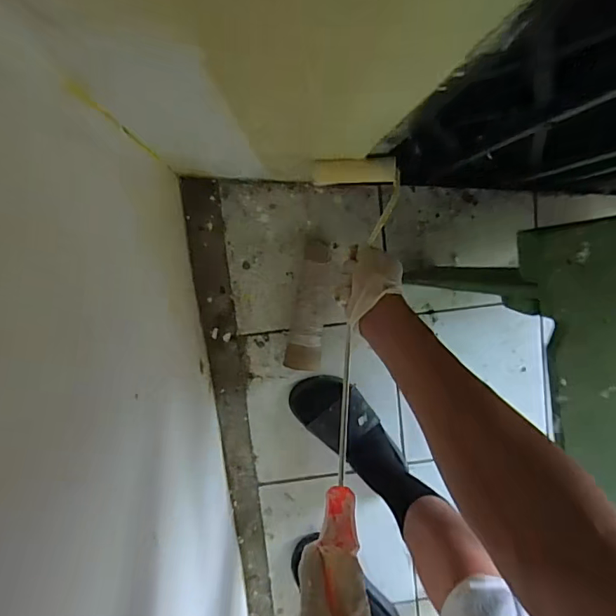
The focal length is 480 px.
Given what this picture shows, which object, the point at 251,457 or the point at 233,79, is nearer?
the point at 233,79

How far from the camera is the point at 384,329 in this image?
0.462m

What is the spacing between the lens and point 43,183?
445mm

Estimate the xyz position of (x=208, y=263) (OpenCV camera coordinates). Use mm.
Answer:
(-186, -83, 891)

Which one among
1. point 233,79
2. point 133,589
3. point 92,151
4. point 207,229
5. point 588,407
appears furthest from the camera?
point 207,229

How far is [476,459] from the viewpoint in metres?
0.358

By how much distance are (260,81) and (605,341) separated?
0.512 metres

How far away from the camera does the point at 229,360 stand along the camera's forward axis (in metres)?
0.917

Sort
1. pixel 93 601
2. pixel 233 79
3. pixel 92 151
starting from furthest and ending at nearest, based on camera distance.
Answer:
pixel 233 79
pixel 92 151
pixel 93 601

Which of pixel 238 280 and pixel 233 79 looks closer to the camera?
pixel 233 79

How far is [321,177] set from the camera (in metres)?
0.667

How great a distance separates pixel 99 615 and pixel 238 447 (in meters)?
0.598

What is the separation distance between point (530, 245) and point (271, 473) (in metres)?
0.653

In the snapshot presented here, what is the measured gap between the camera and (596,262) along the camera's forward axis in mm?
519

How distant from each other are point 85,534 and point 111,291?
0.254 m

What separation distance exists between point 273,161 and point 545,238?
1.150 ft

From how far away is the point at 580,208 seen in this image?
93.6 cm

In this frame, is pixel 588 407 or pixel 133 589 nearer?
pixel 133 589

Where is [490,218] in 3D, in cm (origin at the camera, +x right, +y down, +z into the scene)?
(34.8, -17.1, 91.2)

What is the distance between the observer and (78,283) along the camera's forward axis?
0.481 meters

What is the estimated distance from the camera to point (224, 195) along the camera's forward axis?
87.5 cm

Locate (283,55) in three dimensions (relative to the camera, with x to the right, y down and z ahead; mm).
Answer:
(-30, -316, 597)

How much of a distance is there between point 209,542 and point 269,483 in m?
0.261
